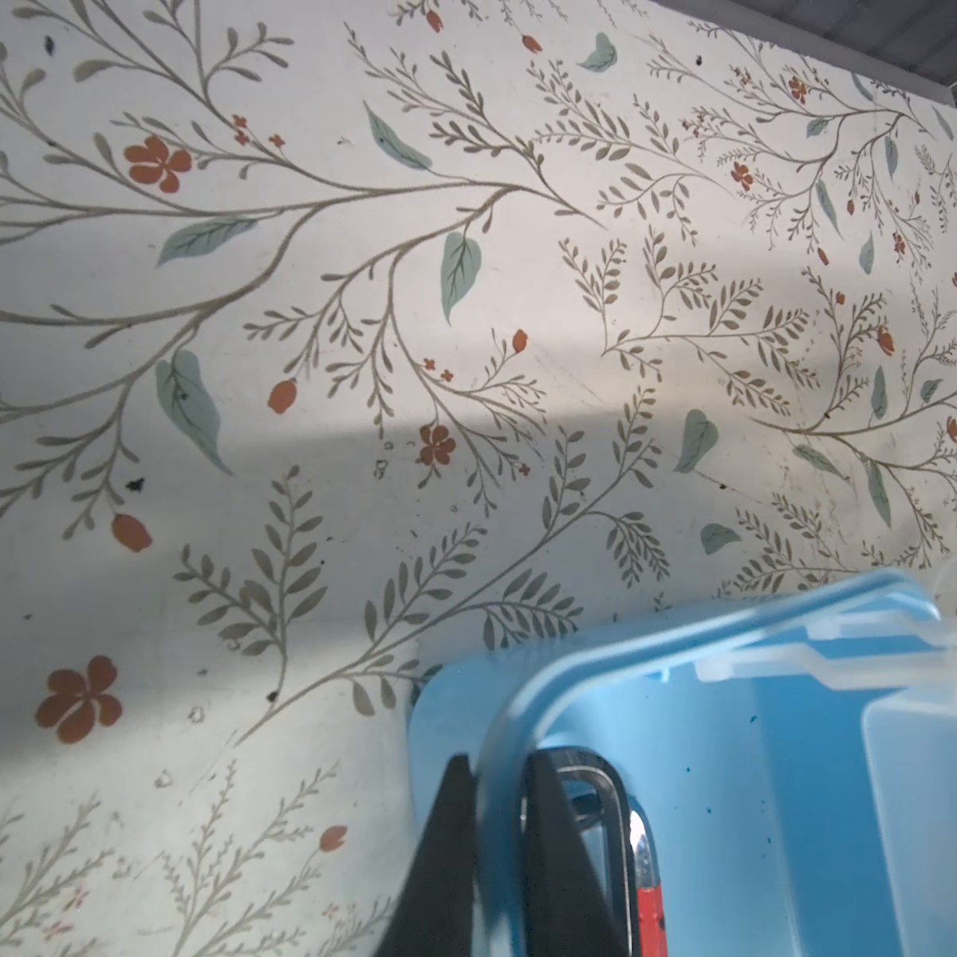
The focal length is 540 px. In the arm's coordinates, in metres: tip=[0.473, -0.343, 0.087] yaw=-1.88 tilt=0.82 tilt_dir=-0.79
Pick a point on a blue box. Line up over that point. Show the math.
Blue box: at (726, 747)
Where the gripper would land: (386, 726)
Error right in the picture ≈ 0.124 m
Error up in the picture ≈ -0.016 m
Picture right, in the arm's axes = (cos(yaw), sin(yaw)) = (cos(-1.88), sin(-1.88)) = (-0.304, -0.953)
Picture up, in the arm's axes = (-sin(yaw), cos(yaw)) = (0.953, -0.304)
Move = error right × picture right + error up × picture up = 0.124 × (-0.304, -0.953) + (-0.016) × (0.953, -0.304) = (-0.053, -0.113) m
Goal = tip + move = (0.473, -0.343) + (-0.053, -0.113) = (0.420, -0.456) m
Length of the move = √((-0.053)² + (-0.113)²) = 0.125 m
Already lined up (within 0.02 m)? 0.125 ≥ 0.02, so no
